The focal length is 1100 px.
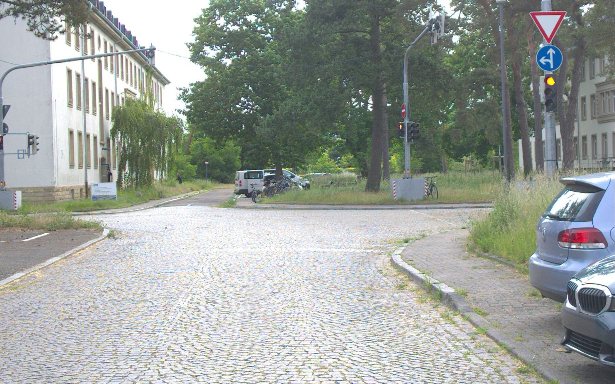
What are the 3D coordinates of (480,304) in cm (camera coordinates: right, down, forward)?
(194, 128, 1216)

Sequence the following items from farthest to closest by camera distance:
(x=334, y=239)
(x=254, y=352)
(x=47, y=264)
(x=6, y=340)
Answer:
(x=334, y=239), (x=47, y=264), (x=6, y=340), (x=254, y=352)

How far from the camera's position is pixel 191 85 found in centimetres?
6639

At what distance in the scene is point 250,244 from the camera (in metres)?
23.3

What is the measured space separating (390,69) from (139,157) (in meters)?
30.9

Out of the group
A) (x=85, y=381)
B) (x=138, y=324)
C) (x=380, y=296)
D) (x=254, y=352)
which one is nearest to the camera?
(x=85, y=381)

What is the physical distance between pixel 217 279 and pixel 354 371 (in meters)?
7.64

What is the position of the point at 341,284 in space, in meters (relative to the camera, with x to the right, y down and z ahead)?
(0.50, 1.32, 15.18)

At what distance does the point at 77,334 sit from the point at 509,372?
14.4ft

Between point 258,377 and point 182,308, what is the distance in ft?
14.8

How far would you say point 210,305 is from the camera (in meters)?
12.8

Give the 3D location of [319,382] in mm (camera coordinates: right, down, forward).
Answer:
(104, 1425, 8079)

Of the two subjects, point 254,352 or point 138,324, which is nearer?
point 254,352

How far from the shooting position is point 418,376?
842 cm

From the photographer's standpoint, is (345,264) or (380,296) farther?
(345,264)

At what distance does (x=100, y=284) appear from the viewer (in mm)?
15752

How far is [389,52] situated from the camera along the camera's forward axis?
54653 mm

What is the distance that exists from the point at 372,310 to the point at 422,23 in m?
41.0

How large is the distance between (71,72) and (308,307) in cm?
4954

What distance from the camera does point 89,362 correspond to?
30.0 ft

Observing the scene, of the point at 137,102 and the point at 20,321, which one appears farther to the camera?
the point at 137,102

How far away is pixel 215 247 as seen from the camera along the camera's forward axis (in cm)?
2256

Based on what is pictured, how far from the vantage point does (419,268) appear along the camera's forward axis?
54.5 feet
